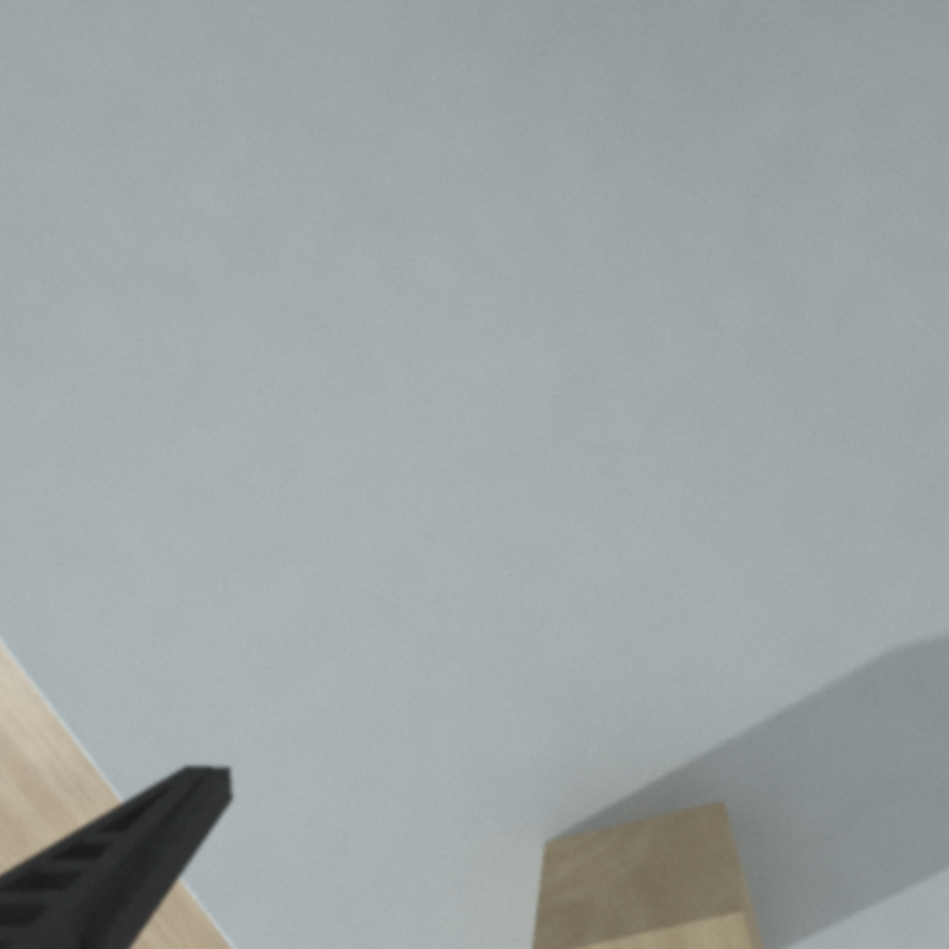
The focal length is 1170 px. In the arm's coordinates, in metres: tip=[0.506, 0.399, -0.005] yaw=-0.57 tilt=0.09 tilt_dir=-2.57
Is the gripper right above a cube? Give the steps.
Cube: pixel (648, 908)
Spot straight below the gripper: (654, 547)
Offset right in the picture ≈ -0.002 m
Offset up in the picture ≈ -0.053 m
Picture right, in the arm's axes = (cos(yaw), sin(yaw)) = (cos(-0.57), sin(-0.57)) = (0.842, -0.540)
Picture up, in the arm's axes = (-sin(yaw), cos(yaw)) = (0.540, 0.842)
Move = offset right × picture right + offset up × picture up = -0.002 × (0.842, -0.540) + (-0.053) × (0.540, 0.842) = (-0.030, -0.044) m
Goal = tip + move = (0.506, 0.399) + (-0.030, -0.044) = (0.476, 0.355) m
Distance to move = √((-0.030)² + (-0.044)²) = 0.053 m
Lined up (within 0.02 m)? 0.053 ≥ 0.02, so no
